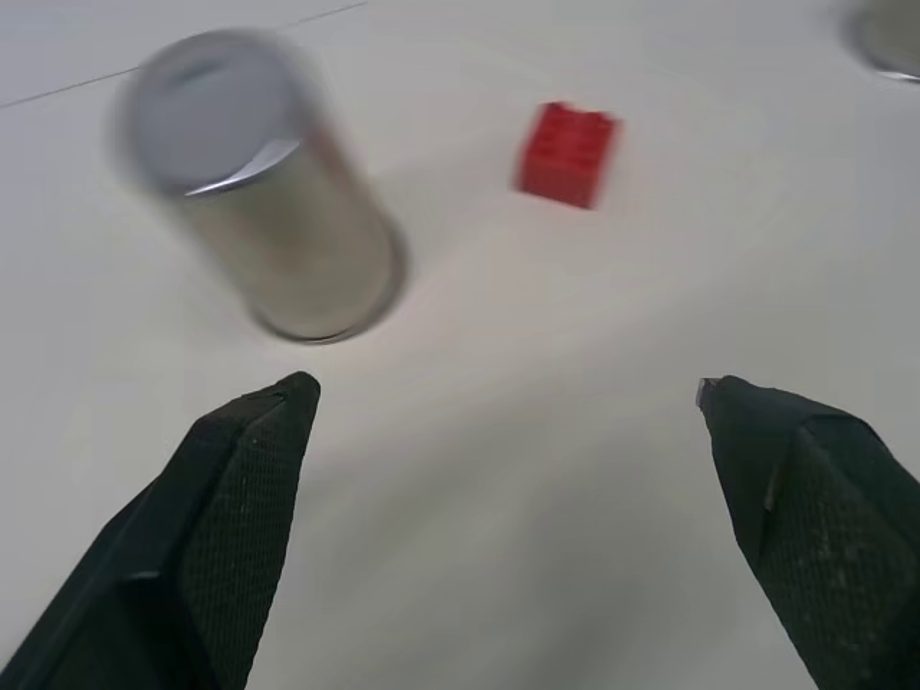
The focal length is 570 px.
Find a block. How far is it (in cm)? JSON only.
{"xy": [569, 147], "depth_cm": 21.2}
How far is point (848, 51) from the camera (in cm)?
25.7
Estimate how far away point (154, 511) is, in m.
0.06
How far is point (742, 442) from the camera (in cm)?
8.3
